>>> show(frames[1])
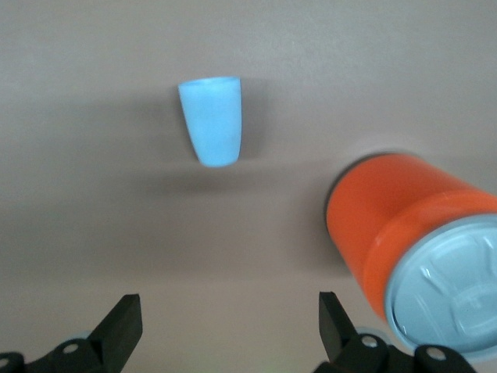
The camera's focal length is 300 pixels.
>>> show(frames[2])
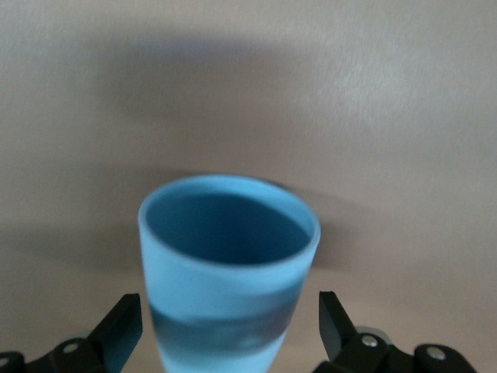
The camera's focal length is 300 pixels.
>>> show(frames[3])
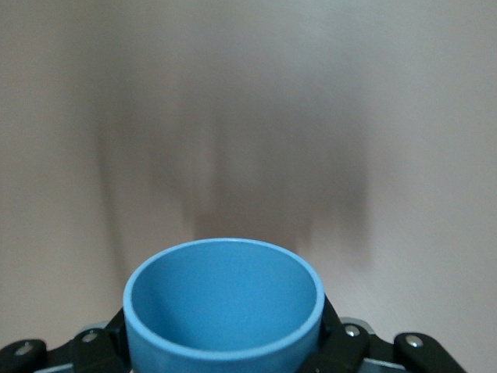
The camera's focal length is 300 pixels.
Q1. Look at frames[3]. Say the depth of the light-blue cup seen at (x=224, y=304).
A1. 15.7 centimetres.

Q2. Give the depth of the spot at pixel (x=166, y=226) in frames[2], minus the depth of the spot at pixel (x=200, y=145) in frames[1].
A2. -23.5 centimetres.

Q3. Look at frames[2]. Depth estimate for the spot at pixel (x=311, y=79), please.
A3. 14.7 centimetres.

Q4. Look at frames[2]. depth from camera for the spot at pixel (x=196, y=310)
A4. 11.9 centimetres.

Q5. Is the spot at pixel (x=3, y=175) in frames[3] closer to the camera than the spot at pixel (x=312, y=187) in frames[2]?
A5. No.

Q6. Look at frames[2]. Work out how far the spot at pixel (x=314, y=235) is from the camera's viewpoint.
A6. 15.0 centimetres.

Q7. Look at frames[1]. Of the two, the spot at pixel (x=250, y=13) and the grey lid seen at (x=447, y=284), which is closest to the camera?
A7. The grey lid seen at (x=447, y=284).

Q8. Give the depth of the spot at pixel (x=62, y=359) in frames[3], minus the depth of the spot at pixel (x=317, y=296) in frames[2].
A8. -8.7 centimetres.

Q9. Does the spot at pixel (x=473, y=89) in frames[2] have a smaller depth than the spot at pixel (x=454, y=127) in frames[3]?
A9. Yes.

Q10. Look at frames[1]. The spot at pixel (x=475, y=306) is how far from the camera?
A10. 27.8 centimetres.

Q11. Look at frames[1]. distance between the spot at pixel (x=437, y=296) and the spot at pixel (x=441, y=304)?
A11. 1.1 centimetres.

